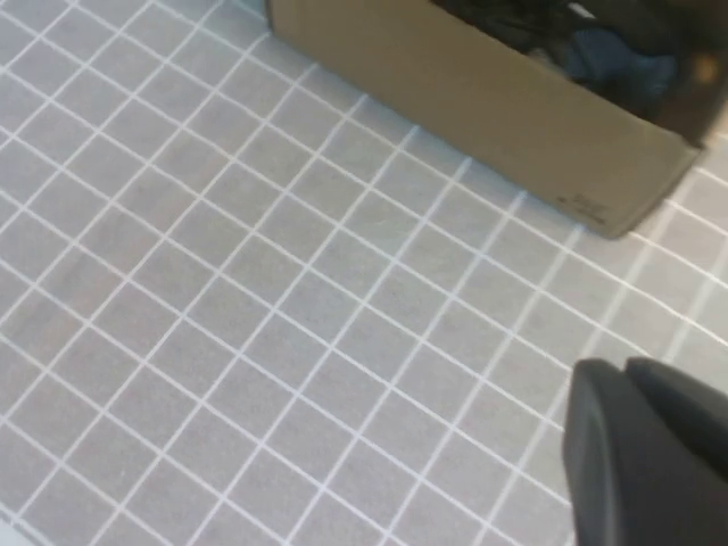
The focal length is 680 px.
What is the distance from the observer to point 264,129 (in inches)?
20.44

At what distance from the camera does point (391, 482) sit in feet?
1.407

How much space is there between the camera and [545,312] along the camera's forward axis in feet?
1.553

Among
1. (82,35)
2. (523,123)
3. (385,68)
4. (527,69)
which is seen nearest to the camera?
(527,69)

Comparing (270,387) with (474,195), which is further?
(474,195)

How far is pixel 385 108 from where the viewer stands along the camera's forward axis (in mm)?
530

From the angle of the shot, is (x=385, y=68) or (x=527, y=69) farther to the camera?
(x=385, y=68)

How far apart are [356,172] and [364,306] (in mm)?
106

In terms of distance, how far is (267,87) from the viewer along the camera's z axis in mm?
532

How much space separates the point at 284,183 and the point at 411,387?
0.175 meters

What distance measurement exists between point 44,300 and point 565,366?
1.157ft

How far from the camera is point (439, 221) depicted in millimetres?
496

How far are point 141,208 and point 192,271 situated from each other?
62mm

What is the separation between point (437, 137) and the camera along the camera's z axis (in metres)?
0.522

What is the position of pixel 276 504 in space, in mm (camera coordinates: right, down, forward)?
(-47, 138, 422)

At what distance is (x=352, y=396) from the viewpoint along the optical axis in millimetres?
448

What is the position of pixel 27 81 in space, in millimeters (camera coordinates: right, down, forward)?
(-249, -152, 527)

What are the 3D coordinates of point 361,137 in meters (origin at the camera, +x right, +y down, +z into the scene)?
(0.005, -0.109, 0.519)

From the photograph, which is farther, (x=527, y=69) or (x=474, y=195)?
(x=474, y=195)

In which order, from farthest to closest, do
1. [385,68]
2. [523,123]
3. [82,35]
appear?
1. [82,35]
2. [385,68]
3. [523,123]

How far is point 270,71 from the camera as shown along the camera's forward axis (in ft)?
1.764

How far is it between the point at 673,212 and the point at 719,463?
0.460 m

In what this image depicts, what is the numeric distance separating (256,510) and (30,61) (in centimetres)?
38.1
